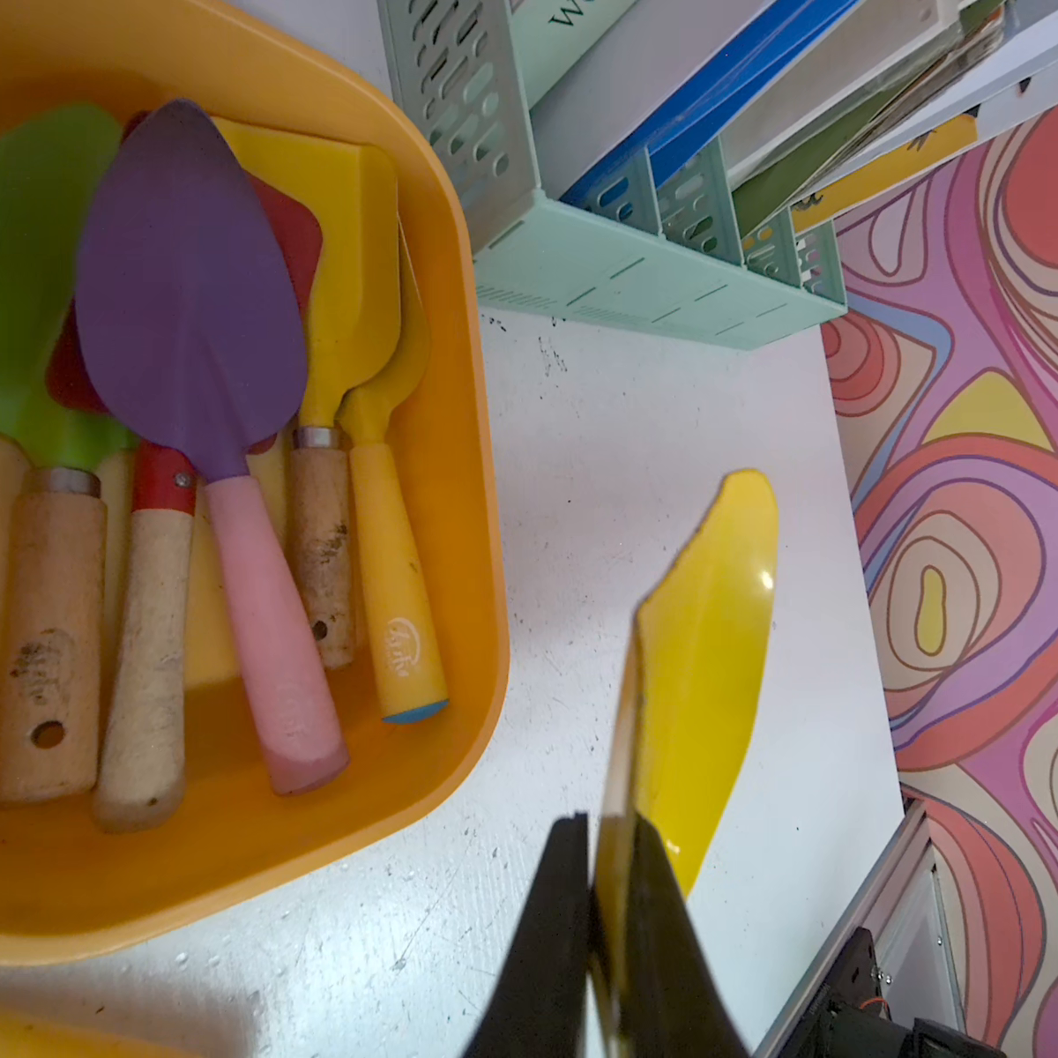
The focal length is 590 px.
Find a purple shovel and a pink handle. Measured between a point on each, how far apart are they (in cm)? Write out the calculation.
Purple shovel: at (185, 292), depth ~ 18.6 cm
Pink handle: at (291, 703), depth ~ 19.7 cm
Difference across the image ~ 12.7 cm
Depth difference = 19.7 - 18.6 = 1.1 cm
Total distance = sqrt(difference across the image**2 + depth difference**2) = sqrt(12.7**2 + 1.1**2) = 12.7 cm
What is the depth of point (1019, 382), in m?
0.59
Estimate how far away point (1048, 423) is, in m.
0.57
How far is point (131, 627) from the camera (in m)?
0.18
